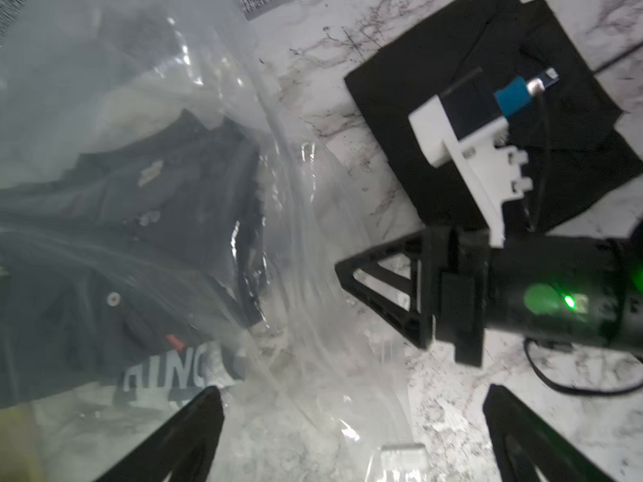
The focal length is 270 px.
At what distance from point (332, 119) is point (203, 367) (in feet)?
0.94

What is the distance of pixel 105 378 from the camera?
28.9 cm

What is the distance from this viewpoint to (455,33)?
0.31 metres

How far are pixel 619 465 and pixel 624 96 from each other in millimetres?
349

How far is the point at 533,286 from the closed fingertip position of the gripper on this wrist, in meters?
0.10

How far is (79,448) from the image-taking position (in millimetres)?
297

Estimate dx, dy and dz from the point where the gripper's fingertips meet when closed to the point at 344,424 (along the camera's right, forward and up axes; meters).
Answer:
(0.013, 0.164, -0.115)

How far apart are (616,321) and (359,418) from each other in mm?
218

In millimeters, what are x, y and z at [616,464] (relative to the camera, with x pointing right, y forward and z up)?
(264, 209, -188)

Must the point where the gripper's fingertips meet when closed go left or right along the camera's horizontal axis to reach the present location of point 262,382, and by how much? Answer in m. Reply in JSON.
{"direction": "left", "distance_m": 0.069}

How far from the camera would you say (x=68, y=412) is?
306mm

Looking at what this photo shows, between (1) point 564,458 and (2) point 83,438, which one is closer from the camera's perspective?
(1) point 564,458

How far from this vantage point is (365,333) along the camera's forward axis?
0.882 ft

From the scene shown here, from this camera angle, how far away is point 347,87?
32.0 centimetres

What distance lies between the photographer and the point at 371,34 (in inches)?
12.88

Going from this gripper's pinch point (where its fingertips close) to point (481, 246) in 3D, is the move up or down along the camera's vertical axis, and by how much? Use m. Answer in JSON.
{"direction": "up", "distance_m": 0.049}

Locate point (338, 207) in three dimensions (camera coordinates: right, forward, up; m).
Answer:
(0.021, 0.296, 0.035)

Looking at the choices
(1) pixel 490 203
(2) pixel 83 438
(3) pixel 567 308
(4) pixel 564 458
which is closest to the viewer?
(4) pixel 564 458

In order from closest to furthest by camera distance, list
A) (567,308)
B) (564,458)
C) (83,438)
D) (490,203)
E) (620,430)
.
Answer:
(564,458)
(567,308)
(490,203)
(620,430)
(83,438)

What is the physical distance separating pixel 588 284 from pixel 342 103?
28.4 cm

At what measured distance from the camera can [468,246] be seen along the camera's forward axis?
13.1 centimetres

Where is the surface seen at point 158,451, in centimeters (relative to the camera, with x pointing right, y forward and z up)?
(-3.6, 6.4, -4.4)

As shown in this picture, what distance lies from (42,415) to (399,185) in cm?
43.8

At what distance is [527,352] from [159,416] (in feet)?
1.21

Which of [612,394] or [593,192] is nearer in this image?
[612,394]

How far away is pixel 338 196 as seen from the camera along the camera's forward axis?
298 millimetres

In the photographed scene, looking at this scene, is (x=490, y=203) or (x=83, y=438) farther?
(x=83, y=438)
